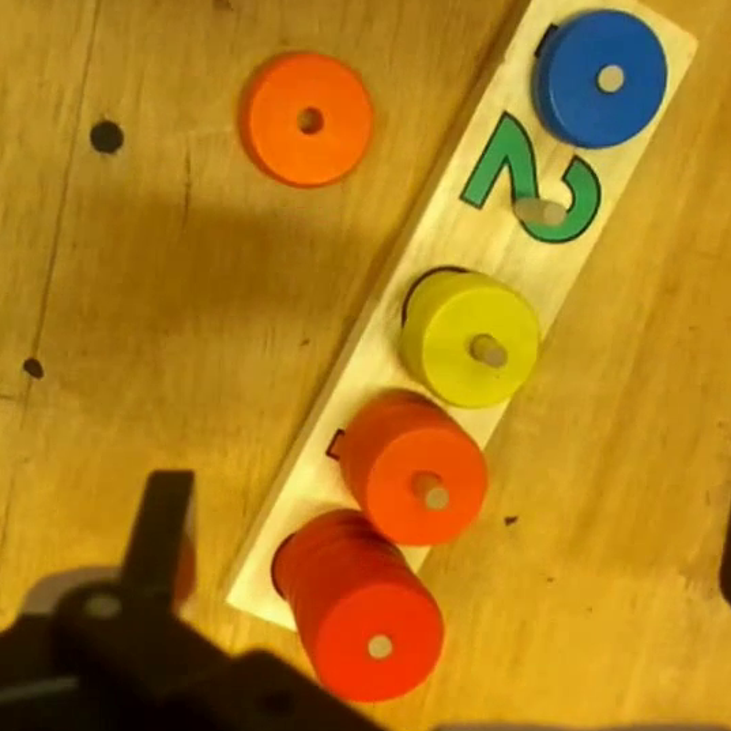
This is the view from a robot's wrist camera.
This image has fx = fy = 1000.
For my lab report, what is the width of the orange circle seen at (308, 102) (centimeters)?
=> To grasp the orange circle seen at (308, 102), the gripper must open about 3.7 cm.
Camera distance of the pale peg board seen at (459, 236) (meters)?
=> From the viewpoint of this photo, the pale peg board seen at (459, 236) is 0.295 m away.
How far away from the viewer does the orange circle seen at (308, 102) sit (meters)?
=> Measured from the camera, the orange circle seen at (308, 102) is 0.278 m away.
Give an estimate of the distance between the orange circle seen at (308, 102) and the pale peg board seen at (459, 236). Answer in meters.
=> Measured point to point, the orange circle seen at (308, 102) and the pale peg board seen at (459, 236) are 0.059 m apart.
